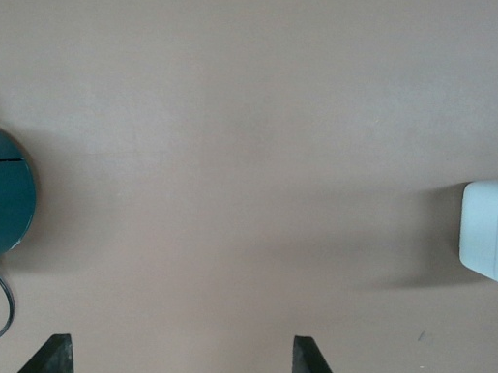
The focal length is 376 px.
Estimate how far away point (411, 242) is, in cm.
61.9
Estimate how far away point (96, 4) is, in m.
0.573
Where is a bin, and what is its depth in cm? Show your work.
Location: (489, 233)
Edge pixels: (485, 181), (485, 276)
Size in the image = 276 − 181 = 95 px
Physical size ≈ 14.2 cm
Depth = focal length × physical size / size in the image = 376 × 14.2 / 95 = 56.2 cm
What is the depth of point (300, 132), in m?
0.596
